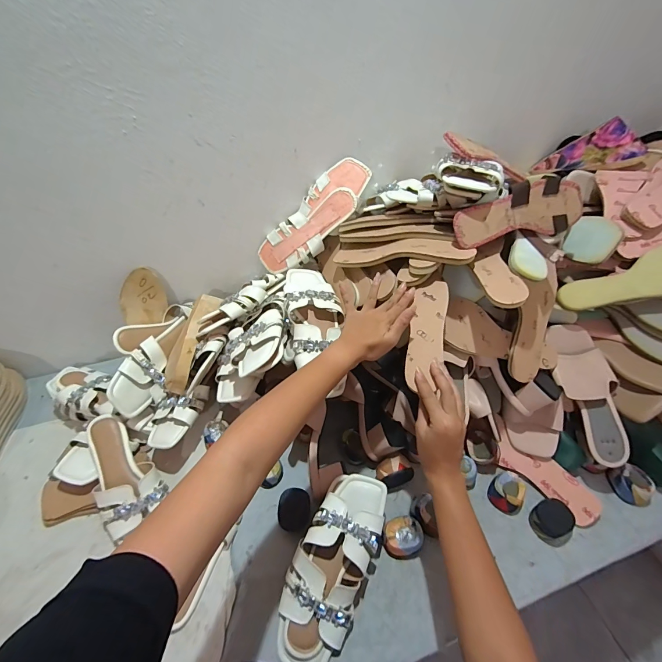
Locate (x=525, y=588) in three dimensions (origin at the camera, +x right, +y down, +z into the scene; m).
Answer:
(0.287, 0.381, 0.497)

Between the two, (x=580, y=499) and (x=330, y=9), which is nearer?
(x=330, y=9)

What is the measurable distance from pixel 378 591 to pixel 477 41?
88.0cm

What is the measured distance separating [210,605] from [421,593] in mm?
302

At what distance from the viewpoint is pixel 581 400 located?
56.7cm

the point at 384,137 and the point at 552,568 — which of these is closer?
the point at 552,568

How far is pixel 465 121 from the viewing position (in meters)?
0.646

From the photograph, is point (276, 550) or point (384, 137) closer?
point (276, 550)

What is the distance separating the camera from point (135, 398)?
596mm

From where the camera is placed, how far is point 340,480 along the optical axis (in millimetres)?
541

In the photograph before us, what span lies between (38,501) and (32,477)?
56 millimetres

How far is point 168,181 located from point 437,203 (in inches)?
17.93

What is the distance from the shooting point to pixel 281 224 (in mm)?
675

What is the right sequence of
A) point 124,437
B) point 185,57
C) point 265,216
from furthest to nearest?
1. point 265,216
2. point 124,437
3. point 185,57

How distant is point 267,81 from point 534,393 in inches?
26.07

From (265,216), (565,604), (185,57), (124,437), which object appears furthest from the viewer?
(565,604)

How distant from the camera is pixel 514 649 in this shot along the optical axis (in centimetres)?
30.0

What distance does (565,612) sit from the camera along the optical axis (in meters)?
1.046

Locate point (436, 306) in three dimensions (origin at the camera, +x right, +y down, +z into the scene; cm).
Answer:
(15.9, -3.7, 50.9)

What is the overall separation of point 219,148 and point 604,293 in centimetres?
69.2

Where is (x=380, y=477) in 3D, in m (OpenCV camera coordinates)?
(0.085, 0.253, 0.582)

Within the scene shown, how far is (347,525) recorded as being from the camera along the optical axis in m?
0.479

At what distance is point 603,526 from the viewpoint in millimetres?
561
